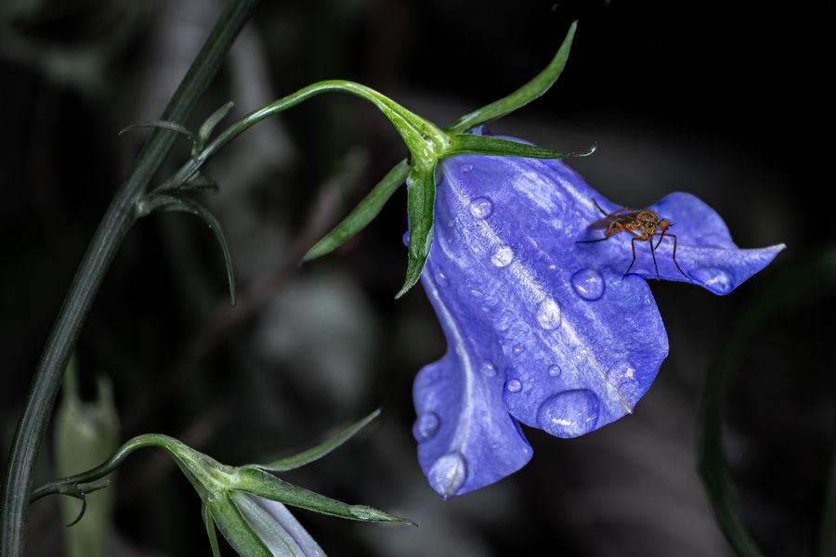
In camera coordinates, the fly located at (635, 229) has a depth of 7.0 cm.
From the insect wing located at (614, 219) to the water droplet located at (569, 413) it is 1.1 cm.
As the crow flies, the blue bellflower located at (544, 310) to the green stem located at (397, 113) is 1.2 cm.
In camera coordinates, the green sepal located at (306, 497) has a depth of 6.6 cm.
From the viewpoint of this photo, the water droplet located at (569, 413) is 6.6 cm away.
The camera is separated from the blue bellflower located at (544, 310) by 6.9 cm.
